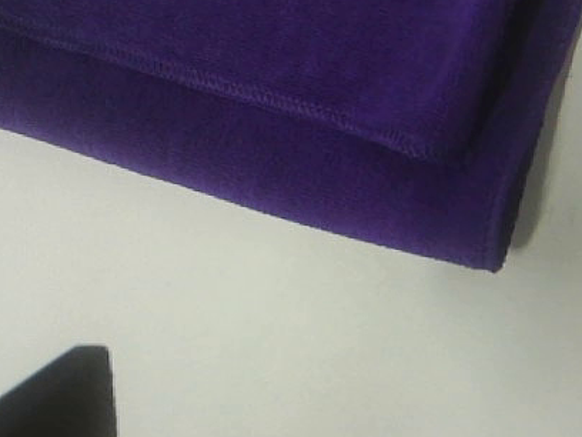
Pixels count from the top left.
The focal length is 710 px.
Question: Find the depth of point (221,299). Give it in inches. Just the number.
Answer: 9.6

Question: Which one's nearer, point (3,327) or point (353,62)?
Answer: point (353,62)

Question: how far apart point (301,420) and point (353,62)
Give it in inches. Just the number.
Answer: 4.6

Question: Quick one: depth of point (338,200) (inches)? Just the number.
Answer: 8.2

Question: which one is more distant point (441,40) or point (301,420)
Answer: point (301,420)

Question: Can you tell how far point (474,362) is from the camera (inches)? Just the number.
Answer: 8.4

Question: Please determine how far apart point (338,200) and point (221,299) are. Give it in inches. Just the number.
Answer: 2.3

